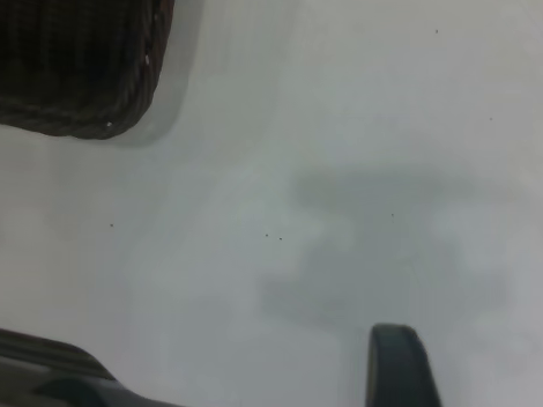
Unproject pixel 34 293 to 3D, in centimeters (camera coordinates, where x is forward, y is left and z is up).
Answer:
(48.1, 16.3, -6.2)

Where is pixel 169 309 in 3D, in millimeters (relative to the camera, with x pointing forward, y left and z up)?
(482, 70, -73)

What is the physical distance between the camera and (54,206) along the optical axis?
18.93 inches

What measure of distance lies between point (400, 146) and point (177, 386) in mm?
224

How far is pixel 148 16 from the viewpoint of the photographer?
0.381 metres

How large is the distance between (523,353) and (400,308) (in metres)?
0.088

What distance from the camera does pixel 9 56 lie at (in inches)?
18.62

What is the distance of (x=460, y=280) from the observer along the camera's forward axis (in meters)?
0.482

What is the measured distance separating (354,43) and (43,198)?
0.779 feet

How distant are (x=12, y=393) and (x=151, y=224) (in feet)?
1.644

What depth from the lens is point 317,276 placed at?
48.2 centimetres

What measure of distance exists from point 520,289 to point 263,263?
17.4 centimetres

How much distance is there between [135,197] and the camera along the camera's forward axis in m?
0.481

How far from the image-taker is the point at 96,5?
475 mm

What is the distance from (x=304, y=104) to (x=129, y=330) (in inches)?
7.70

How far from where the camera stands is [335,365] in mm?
482

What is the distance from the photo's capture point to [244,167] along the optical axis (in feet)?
1.578

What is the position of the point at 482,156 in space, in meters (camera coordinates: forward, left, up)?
(0.482, -0.143, 0.032)
